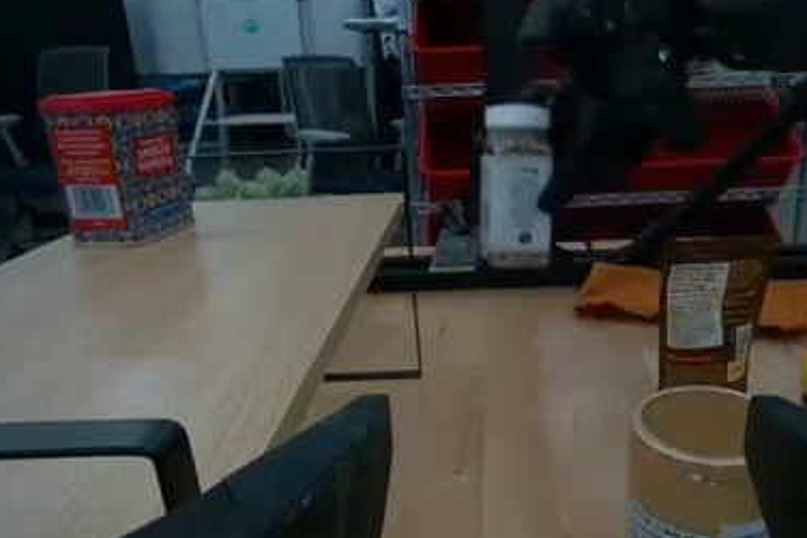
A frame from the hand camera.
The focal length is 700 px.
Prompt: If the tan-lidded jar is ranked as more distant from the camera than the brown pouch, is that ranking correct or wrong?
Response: wrong

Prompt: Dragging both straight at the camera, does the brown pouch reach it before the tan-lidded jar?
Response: no

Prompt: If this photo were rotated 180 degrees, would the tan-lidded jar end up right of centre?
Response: no

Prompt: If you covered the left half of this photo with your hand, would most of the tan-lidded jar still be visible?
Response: yes

